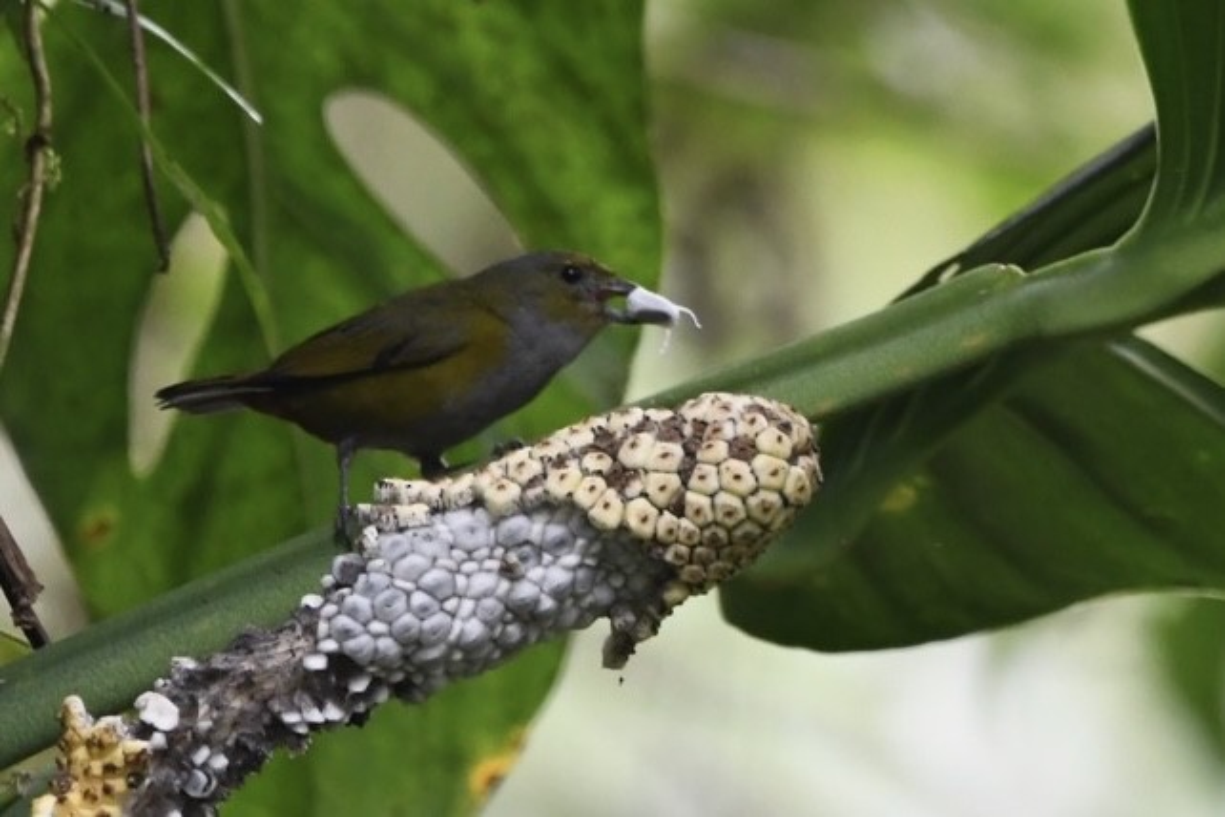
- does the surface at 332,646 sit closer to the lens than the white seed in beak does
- yes
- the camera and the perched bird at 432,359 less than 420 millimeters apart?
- no
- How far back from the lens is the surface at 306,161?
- around 695 millimeters
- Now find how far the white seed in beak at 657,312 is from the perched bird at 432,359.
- around 50 millimeters
